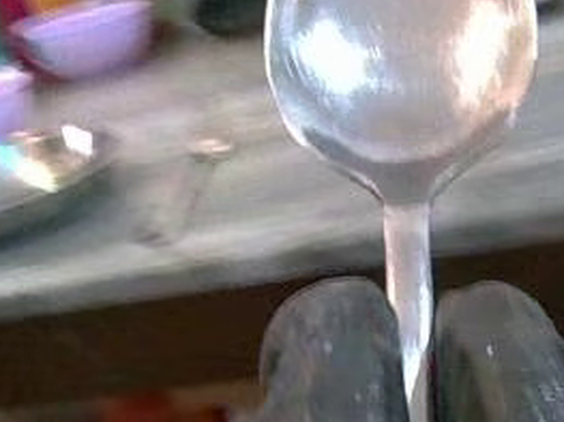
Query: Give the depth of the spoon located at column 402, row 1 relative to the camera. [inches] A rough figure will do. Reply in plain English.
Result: The distance between the lens and the spoon located at column 402, row 1 is 5 inches.
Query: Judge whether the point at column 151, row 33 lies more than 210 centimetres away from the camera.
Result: no
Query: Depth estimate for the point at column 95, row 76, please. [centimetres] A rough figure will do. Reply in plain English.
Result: The point at column 95, row 76 is at a depth of 86 centimetres.
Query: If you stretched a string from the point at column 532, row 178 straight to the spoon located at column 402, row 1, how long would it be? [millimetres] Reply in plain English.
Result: distance from the point at column 532, row 178 to the spoon located at column 402, row 1 is roughly 291 millimetres
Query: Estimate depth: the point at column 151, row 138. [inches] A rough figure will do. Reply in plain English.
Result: The camera is separated from the point at column 151, row 138 by 24 inches.
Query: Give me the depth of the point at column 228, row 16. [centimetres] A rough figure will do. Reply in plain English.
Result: The point at column 228, row 16 has a depth from the camera of 90 centimetres.
